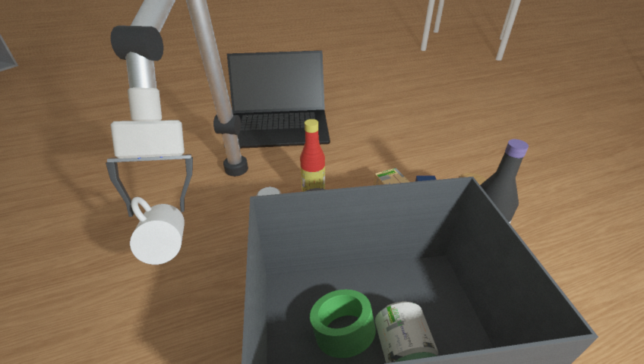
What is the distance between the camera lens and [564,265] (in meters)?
0.729

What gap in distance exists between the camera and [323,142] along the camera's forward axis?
1.106 m

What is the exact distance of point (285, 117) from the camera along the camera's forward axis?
1230 mm

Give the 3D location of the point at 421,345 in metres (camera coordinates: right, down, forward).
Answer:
(0.150, 0.247, 0.513)

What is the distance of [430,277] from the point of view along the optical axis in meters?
0.705

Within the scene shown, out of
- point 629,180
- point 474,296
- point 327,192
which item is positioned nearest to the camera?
point 327,192

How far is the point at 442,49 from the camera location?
1851 mm

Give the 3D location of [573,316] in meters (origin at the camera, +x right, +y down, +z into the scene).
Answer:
(0.305, 0.164, 0.412)

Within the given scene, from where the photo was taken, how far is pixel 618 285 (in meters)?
0.690

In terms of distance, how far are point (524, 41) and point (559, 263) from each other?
170.2cm

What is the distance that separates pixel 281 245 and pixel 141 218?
0.817ft

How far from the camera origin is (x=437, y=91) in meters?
1.429

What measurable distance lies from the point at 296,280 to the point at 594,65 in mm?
1837

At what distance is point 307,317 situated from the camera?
0.638 m

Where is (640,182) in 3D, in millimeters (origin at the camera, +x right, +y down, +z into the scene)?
(888, 1, 948)

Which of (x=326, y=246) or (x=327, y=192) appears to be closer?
(x=327, y=192)

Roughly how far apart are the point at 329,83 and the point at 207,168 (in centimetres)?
73.6

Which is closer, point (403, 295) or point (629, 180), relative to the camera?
point (403, 295)

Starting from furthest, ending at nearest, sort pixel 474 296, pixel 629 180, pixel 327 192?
pixel 629 180 > pixel 474 296 > pixel 327 192

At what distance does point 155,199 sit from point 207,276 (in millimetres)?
320

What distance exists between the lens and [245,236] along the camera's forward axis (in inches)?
31.48

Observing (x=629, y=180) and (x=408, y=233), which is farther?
(x=629, y=180)

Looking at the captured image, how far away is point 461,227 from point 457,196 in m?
0.070
